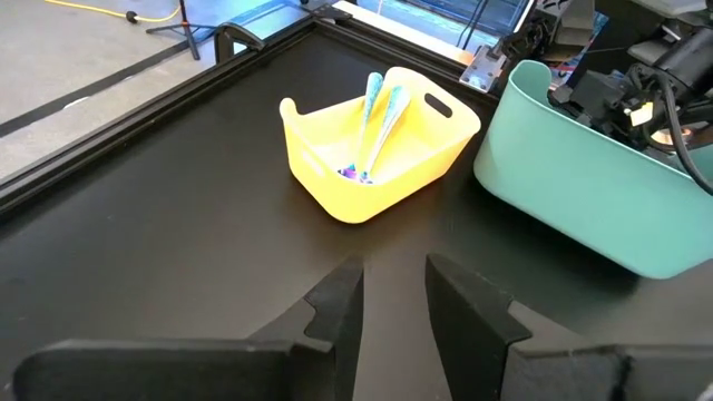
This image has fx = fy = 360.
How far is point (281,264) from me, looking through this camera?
~0.32 metres
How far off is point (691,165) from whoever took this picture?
~0.29 metres
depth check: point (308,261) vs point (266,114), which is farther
point (266,114)
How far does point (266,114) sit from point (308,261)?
~0.22 metres
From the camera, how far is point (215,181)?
~0.37 metres
